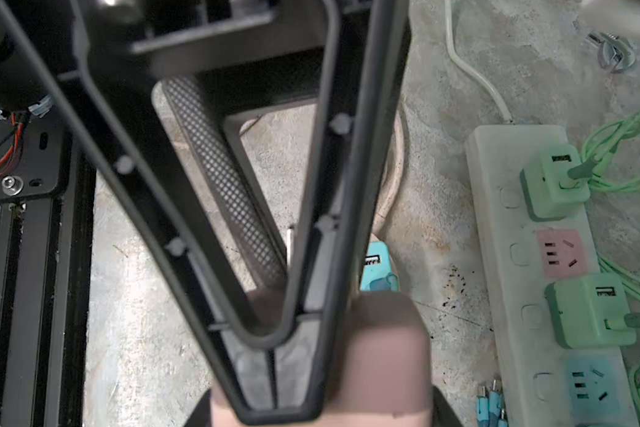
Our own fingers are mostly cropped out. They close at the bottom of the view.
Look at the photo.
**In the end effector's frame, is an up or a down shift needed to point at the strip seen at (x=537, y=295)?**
Down.

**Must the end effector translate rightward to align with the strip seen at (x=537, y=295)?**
Yes.

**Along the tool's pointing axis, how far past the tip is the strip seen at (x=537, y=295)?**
0.17 m.

